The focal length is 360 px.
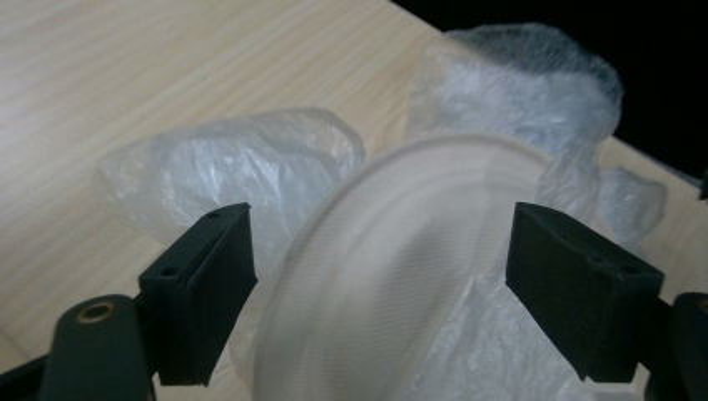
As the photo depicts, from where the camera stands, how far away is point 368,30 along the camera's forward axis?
28.1 centimetres

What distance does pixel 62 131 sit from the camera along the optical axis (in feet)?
0.672

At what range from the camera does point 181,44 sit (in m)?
0.247

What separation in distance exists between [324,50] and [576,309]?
9.51 inches

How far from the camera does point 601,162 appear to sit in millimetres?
255

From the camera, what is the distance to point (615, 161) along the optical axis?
258mm

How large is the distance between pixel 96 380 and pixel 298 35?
10.37 inches

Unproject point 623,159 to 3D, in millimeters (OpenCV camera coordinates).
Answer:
(195, -30, 260)

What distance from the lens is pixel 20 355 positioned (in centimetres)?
15.4

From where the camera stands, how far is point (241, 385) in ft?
0.535

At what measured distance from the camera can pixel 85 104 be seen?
0.215 metres

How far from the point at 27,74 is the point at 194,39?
0.099m

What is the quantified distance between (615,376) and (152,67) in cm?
27.3

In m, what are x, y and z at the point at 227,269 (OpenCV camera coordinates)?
(-0.029, 0.016, 0.082)

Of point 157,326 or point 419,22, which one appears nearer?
point 157,326

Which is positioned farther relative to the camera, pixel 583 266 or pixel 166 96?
pixel 166 96

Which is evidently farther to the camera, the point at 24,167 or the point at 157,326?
the point at 24,167

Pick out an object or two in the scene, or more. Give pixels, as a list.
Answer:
- plate (393,276)
